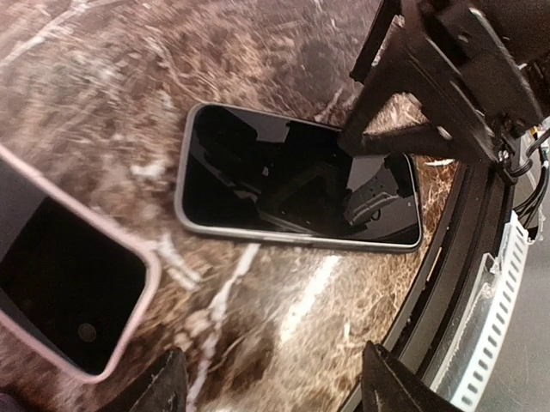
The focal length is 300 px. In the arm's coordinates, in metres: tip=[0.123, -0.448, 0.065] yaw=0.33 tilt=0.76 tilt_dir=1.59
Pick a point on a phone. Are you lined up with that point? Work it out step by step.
Phone: pixel (262, 176)
Spot straight below the gripper: (245, 341)
Error right in the picture ~ 0.007 m
Error up in the picture ~ 0.088 m
Picture right, in the arm's axes = (cos(yaw), sin(yaw)) = (cos(0.33), sin(0.33)) = (0.946, 0.324)
Picture up, in the arm's axes = (-sin(yaw), cos(yaw)) = (-0.324, 0.946)
Move = error right * picture right + error up * picture up = 0.007 * (0.946, 0.324) + 0.088 * (-0.324, 0.946) = (-0.022, 0.086) m
Goal = tip + move = (0.123, -0.448) + (-0.022, 0.086) = (0.101, -0.362) m
Length of the move = sqrt((-0.022)**2 + 0.086**2) = 0.089 m
Lined up (within 0.02 m)? 0.089 >= 0.02, so no
